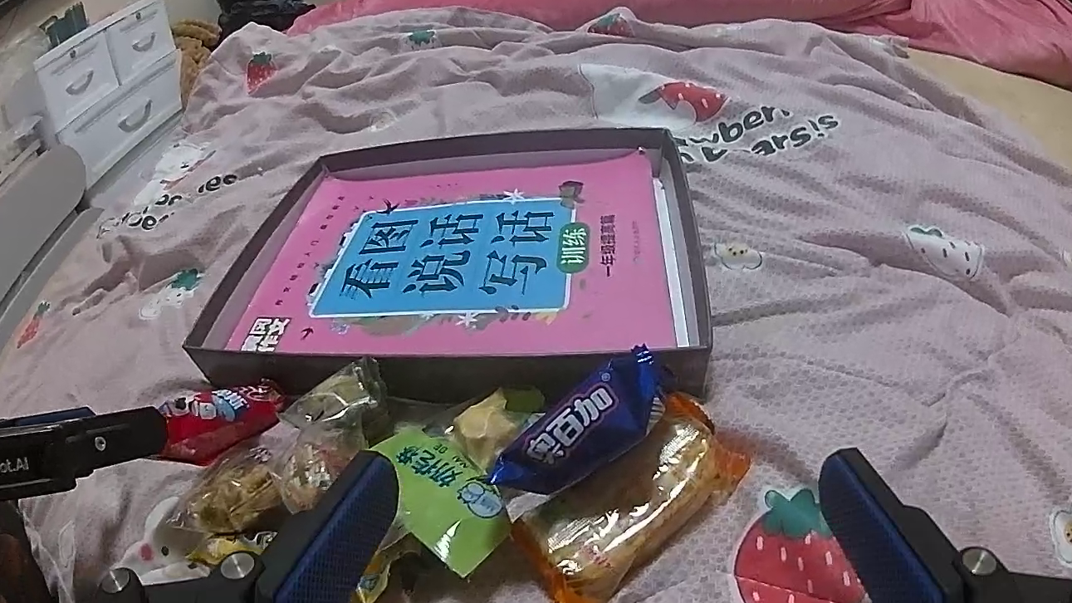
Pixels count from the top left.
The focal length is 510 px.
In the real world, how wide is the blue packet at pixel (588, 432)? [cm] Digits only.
2.7
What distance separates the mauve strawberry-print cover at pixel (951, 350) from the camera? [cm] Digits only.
22.9
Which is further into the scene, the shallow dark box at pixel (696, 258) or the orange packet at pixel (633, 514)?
shallow dark box
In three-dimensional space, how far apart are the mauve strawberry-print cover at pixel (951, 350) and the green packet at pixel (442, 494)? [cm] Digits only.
25.7
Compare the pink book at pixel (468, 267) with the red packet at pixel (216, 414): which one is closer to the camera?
red packet
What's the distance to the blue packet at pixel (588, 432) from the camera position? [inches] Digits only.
6.4
